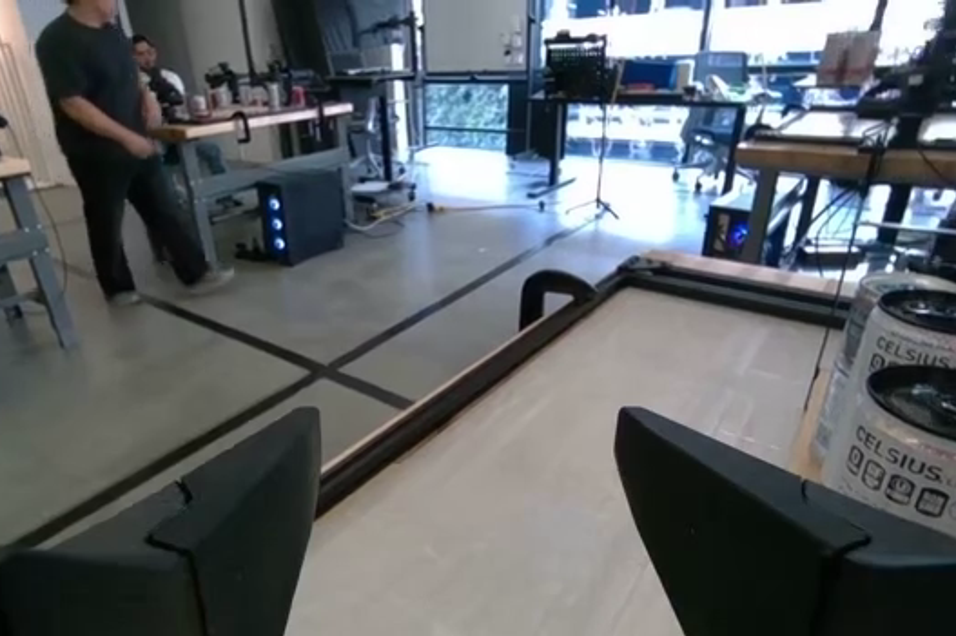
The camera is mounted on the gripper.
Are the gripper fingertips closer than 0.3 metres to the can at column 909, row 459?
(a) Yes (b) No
(a)
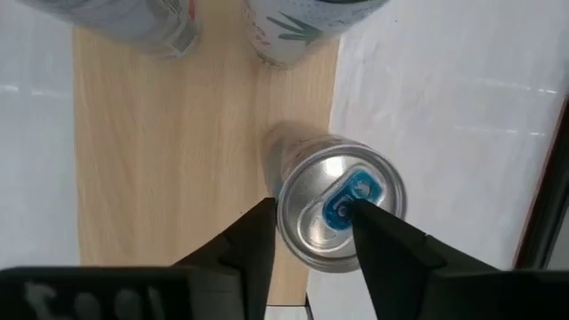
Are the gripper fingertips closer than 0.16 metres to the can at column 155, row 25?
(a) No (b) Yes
(b)
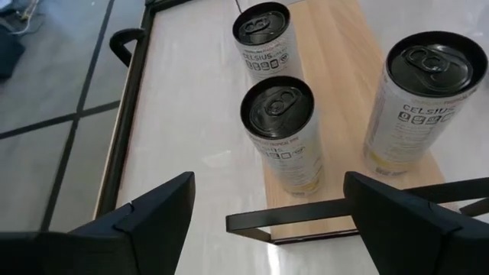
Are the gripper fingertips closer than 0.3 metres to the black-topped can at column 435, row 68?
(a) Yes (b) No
(a)
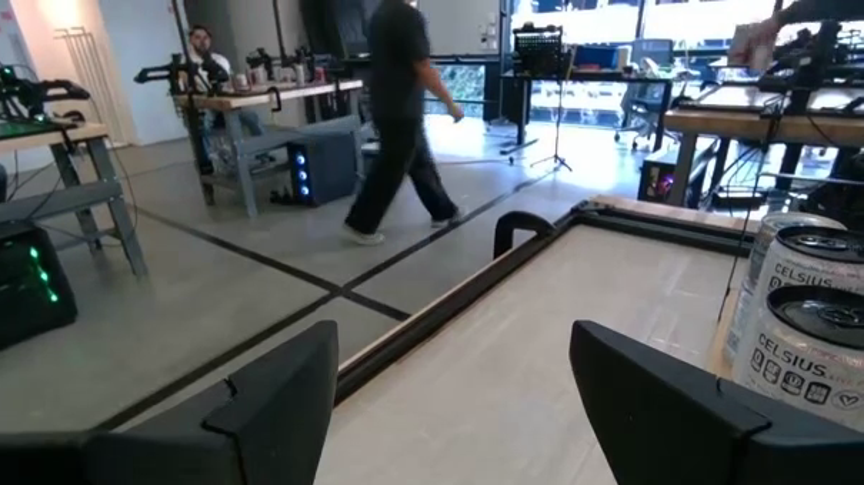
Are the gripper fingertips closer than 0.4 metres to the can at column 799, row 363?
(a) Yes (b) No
(a)
